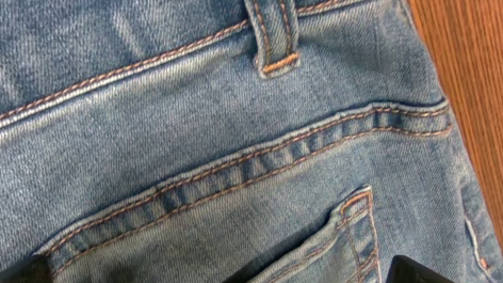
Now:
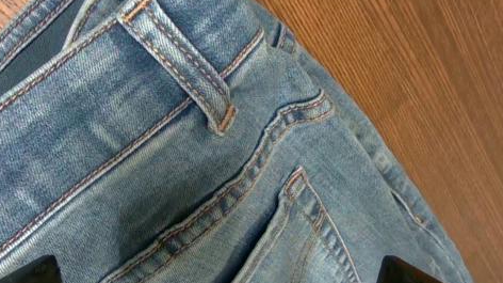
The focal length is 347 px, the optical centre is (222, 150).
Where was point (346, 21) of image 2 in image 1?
out of view
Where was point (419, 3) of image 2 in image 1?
out of view
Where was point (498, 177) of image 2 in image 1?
out of view
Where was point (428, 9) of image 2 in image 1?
out of view
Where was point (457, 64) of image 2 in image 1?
out of view
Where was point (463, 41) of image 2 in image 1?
out of view
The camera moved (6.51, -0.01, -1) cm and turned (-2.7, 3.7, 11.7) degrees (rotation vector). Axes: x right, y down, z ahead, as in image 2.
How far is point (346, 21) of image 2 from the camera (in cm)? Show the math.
In image 1: out of view, so can't triangulate
Estimated depth: about 18.3 cm
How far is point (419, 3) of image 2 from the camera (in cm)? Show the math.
In image 1: out of view, so can't triangulate
Estimated depth: about 19.6 cm
